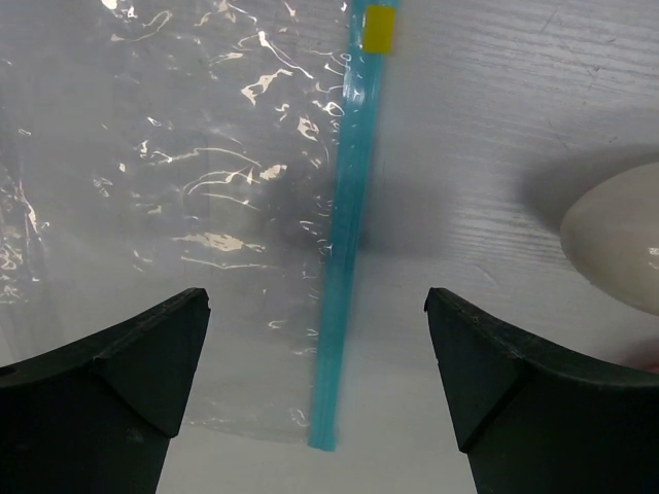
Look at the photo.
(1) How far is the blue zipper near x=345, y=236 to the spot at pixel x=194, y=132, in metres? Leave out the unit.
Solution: 0.076
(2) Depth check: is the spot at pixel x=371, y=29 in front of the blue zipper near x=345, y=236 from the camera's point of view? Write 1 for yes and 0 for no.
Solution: 1
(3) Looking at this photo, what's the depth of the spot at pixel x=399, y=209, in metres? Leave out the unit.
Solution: 0.168
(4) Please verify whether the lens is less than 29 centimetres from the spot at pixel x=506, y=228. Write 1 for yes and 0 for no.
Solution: 1
